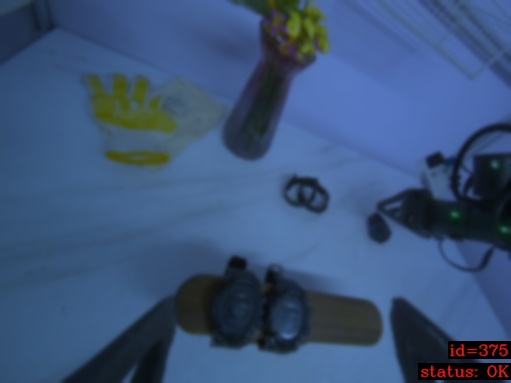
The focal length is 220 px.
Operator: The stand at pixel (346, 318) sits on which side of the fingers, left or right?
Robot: Right
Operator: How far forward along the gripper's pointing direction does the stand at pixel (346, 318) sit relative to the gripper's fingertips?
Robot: 10.6 centimetres
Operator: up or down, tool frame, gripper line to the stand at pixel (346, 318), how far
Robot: Down: 16.4 centimetres
